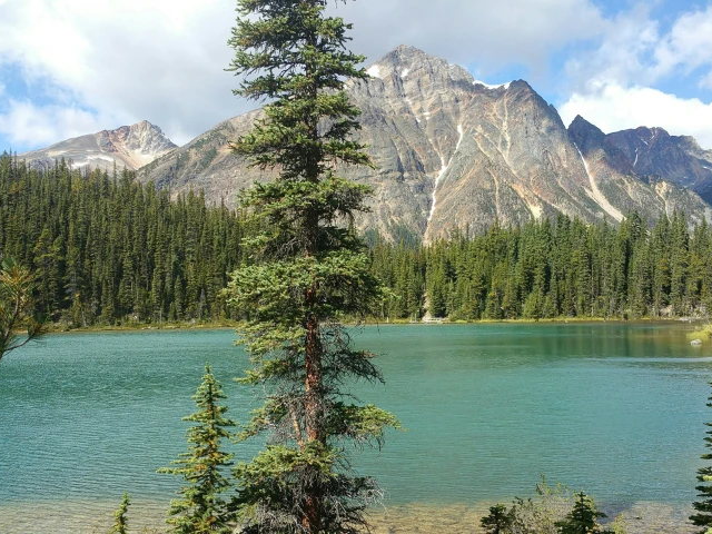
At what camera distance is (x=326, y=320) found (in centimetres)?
1365

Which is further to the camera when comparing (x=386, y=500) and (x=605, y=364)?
(x=605, y=364)

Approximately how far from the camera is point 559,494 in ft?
74.7

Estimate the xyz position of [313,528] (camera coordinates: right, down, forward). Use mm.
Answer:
(-963, 5979, 12973)

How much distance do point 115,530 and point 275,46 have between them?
12.2 m

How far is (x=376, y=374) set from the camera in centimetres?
1390

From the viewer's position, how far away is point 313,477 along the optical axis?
12.8 meters

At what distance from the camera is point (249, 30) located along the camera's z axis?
541 inches

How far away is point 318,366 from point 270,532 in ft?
12.5

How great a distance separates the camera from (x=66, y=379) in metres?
59.6

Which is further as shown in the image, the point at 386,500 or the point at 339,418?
the point at 386,500

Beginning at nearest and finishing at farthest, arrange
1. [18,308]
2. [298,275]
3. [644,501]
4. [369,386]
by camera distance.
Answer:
[18,308]
[298,275]
[644,501]
[369,386]

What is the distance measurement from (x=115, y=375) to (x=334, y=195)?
55813mm

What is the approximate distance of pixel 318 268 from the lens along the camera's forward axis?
41.5 ft

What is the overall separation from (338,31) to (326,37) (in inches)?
14.3

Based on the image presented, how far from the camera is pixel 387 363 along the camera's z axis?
67.5 m

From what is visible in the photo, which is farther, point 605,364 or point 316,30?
point 605,364

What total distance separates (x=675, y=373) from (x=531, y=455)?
3289 cm

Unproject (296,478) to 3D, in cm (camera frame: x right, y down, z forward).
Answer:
(-137, 492, 1323)

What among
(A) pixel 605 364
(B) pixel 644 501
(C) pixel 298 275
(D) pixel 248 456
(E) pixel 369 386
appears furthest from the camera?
(A) pixel 605 364

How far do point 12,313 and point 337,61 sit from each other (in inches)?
356

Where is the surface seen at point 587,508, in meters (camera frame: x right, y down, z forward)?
(6.12, 6.38, 14.50)

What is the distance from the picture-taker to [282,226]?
13.8m
